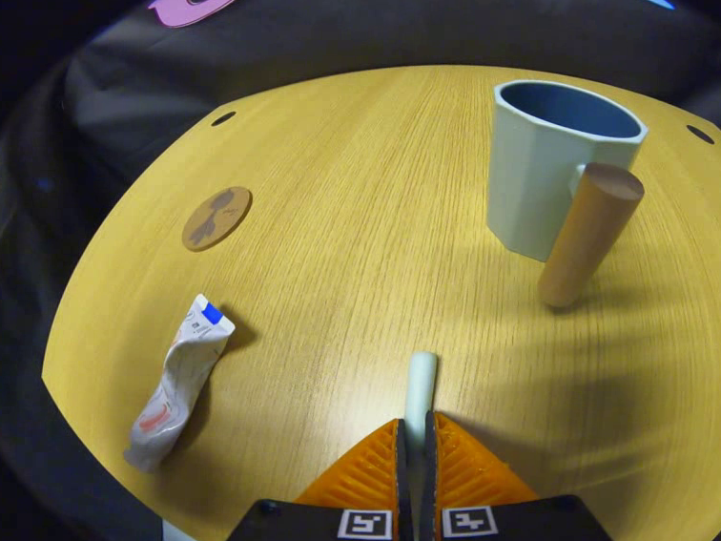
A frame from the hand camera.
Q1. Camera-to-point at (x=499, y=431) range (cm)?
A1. 11.8 centimeters.

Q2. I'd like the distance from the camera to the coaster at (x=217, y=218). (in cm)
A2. 27.2 centimeters.

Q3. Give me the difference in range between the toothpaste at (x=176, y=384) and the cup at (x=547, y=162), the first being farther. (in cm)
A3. 6.0 centimeters.

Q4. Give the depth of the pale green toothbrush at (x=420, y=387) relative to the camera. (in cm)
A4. 13.8 centimeters.

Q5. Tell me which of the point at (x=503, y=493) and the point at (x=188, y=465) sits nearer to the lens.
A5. The point at (x=503, y=493).

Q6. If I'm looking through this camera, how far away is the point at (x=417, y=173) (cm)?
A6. 23.6 centimeters.

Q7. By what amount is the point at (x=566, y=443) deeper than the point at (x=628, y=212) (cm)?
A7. 3.4 centimeters.

